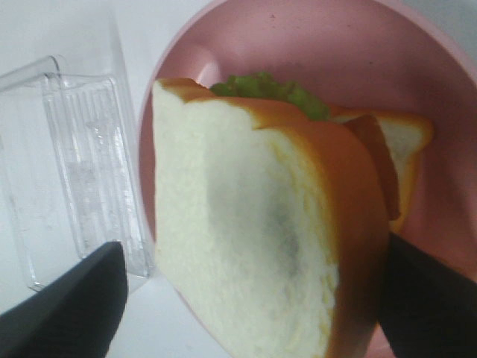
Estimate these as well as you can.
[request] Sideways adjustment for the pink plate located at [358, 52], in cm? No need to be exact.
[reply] right by 5cm
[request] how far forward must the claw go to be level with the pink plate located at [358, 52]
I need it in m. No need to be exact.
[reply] 0.07m
